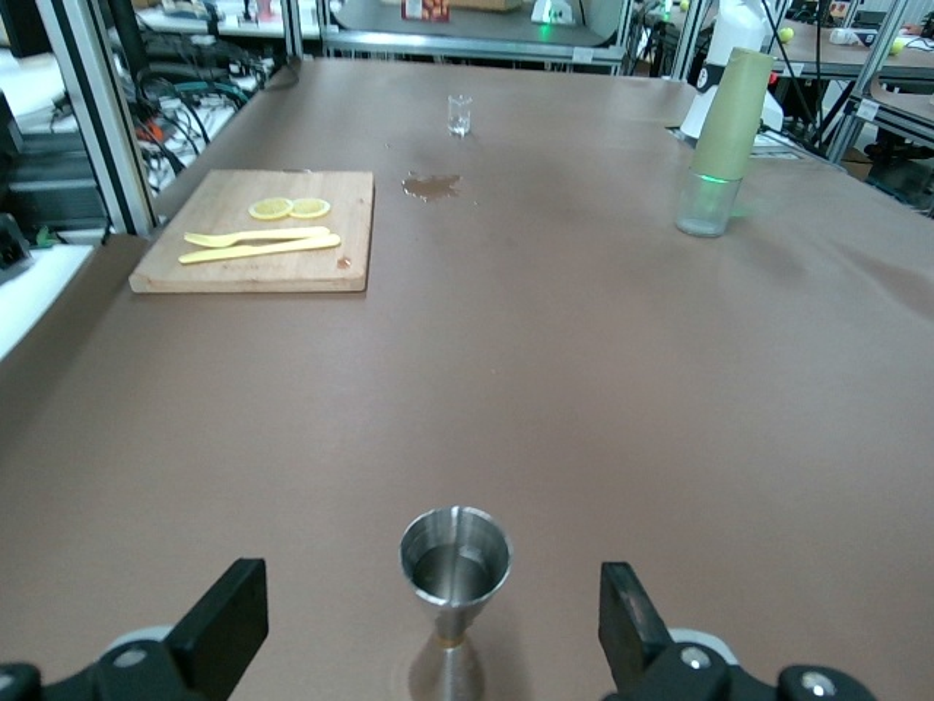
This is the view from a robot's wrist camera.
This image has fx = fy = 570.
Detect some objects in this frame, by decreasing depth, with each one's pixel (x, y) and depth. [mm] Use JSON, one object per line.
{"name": "clear drinking glass", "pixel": [458, 105], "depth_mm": 1140}
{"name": "clear drinking glass", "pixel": [705, 203], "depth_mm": 779}
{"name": "wooden cutting board", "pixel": [221, 202], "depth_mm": 746}
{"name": "lemon slice", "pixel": [301, 208], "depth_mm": 738}
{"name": "lemon slice", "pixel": [278, 208], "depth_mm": 732}
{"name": "yellow plastic knife", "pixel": [329, 240], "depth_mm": 664}
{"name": "yellow plastic fork", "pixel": [202, 240], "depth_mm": 642}
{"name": "silver metal jigger", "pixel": [454, 560], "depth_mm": 269}

